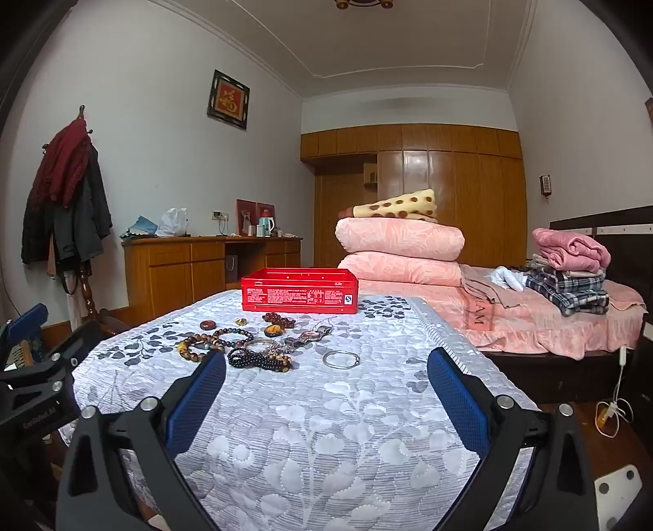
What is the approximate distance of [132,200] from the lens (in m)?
1.525

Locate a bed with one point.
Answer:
(550,323)

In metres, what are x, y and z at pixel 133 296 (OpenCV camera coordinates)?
(-1.508, 0.140, 1.532)

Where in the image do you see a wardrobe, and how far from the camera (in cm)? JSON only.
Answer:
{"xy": [449, 195], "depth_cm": 316.6}

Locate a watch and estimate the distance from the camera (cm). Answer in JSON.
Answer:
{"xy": [314, 335], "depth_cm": 37.6}

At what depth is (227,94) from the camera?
2257 millimetres

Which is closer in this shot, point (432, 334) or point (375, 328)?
point (432, 334)

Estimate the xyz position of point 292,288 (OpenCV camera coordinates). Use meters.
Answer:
(-0.067, 0.020, 0.501)

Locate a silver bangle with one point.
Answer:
[340, 359]

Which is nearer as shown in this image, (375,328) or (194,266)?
(375,328)

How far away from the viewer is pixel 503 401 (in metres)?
0.059

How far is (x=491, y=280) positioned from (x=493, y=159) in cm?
295.1

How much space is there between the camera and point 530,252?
2.621 m

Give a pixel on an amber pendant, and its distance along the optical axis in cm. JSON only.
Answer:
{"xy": [272, 330], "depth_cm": 39.1}

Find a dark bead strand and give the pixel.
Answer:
(259, 359)

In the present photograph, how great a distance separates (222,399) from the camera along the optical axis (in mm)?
202

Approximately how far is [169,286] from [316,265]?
3.281 meters

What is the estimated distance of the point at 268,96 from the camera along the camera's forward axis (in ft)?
9.678

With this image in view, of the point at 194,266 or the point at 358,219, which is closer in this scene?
the point at 358,219

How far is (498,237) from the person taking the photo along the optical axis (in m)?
2.945

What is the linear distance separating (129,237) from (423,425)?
1.942 meters

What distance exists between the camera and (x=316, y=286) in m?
0.502

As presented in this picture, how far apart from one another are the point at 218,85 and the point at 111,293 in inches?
97.75
